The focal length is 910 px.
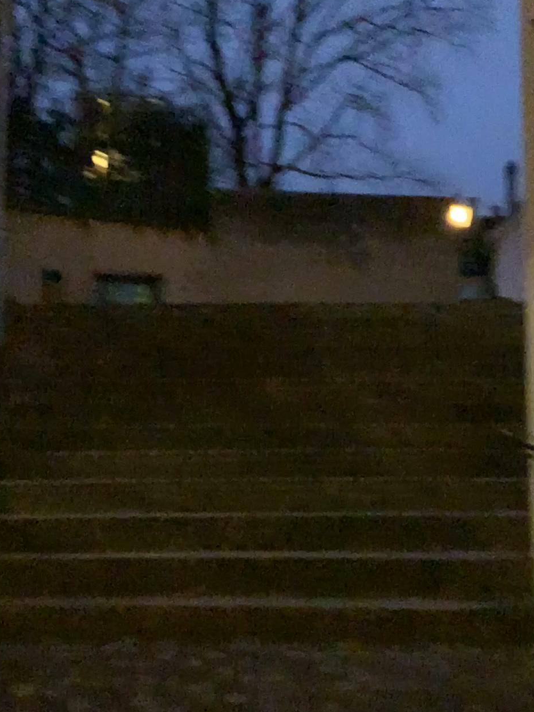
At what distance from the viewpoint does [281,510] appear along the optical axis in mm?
4872

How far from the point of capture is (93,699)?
9.88ft

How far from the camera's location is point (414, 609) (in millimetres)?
3918

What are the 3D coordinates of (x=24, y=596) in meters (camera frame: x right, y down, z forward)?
(-1.09, 1.09, 4.14)

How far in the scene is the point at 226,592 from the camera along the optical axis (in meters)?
4.09

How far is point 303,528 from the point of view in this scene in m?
4.69

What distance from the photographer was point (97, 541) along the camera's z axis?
15.0 feet

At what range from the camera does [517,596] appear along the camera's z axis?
4.03 m

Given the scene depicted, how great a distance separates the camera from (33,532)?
4.68m

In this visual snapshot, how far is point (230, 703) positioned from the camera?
2957 mm

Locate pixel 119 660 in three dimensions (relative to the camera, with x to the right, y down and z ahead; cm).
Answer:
(-55, 113, 337)
